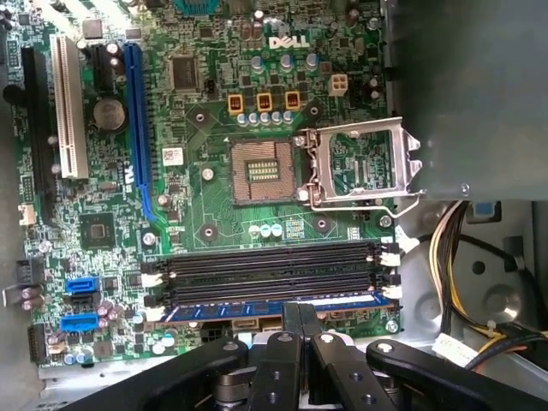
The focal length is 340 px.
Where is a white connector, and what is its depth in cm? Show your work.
Position in the image: (65, 59)
Opposite edges: (63, 36), (75, 178)
Span in the image = sqrt((75 - 63)^2 + (178 - 36)^2) = 143 px
Physical span ≈ 8.6 cm
Depth = focal length * physical span / span in the image = 340 * 8.6 / 143 = 20.4 cm
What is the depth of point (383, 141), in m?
0.226
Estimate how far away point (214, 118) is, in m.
0.221
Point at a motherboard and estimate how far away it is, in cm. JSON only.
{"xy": [169, 116], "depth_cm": 21.9}
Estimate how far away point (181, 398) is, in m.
0.092
